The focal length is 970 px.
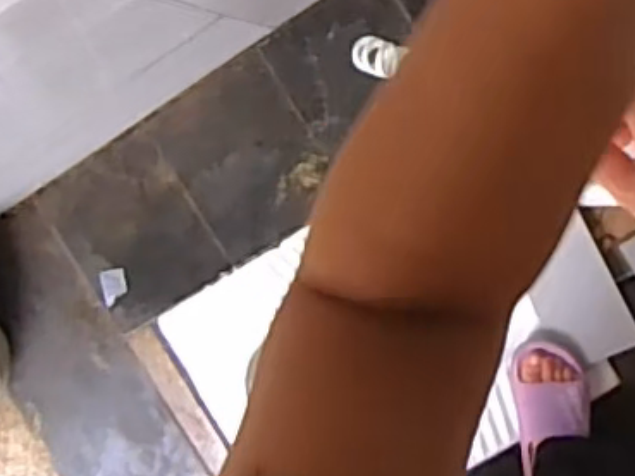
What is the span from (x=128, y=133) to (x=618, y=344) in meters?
0.772

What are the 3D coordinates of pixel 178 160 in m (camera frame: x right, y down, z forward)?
(-0.208, -0.117, 1.458)

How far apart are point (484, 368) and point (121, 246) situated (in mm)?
1239

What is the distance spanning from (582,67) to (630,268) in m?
1.159

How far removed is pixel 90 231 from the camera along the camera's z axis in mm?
1484

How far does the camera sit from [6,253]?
4.945 feet

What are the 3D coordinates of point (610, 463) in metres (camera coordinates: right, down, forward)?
(0.405, 0.310, 1.350)

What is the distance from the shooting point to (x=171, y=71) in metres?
1.416

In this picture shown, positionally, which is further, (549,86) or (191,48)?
(191,48)

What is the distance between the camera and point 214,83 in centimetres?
142.0

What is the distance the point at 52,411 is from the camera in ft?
5.068

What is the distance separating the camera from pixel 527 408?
1359mm

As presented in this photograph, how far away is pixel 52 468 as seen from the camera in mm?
1552

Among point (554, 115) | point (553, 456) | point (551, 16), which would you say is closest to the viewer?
point (551, 16)

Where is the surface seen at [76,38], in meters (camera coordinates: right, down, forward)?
(-0.353, -0.294, 1.418)

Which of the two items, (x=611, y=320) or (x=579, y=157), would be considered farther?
(x=611, y=320)

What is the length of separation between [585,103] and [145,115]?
1.228 metres

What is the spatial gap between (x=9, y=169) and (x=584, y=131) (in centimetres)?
126.9

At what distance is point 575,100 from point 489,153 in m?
0.031

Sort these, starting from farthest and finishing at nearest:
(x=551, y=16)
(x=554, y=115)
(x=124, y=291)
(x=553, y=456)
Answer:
(x=124, y=291), (x=553, y=456), (x=554, y=115), (x=551, y=16)

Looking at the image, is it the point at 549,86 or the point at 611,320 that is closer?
the point at 549,86

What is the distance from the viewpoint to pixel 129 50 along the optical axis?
4.616 ft

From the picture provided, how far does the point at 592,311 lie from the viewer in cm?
136.7
